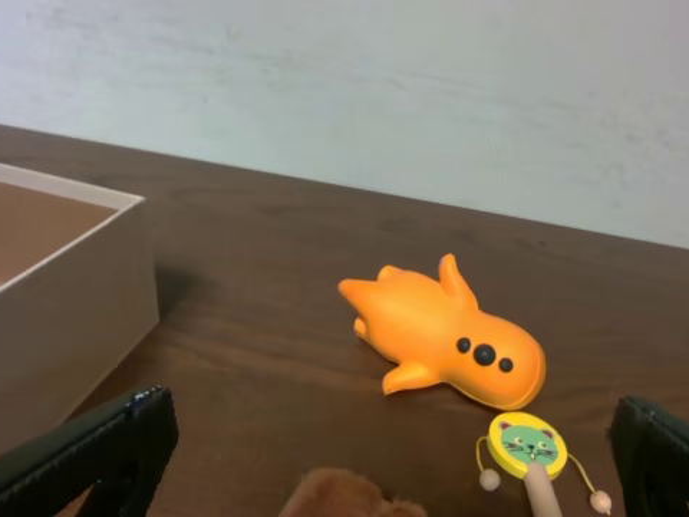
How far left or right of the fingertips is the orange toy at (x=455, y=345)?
42 mm to the right
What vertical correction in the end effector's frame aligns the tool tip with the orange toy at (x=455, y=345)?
107 mm down
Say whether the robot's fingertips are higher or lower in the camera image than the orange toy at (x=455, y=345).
lower
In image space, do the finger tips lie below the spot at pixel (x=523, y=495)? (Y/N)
N
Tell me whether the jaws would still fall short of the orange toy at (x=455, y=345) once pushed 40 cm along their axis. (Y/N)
N
